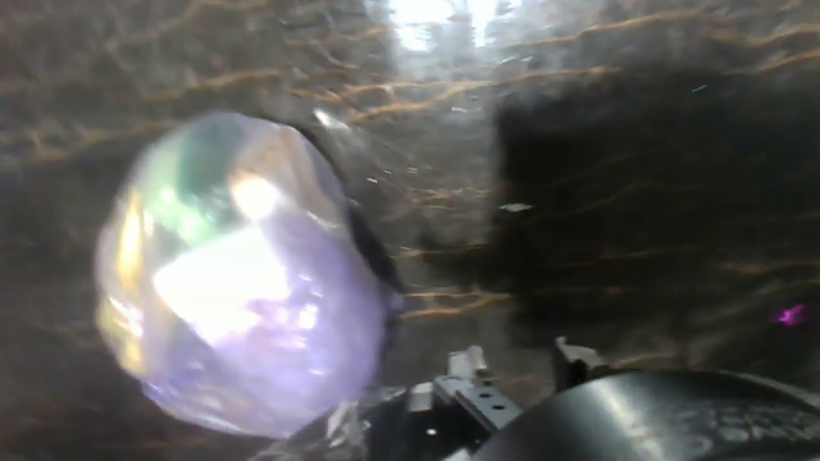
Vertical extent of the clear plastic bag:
4.8 inches
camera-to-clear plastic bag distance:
11.7 inches
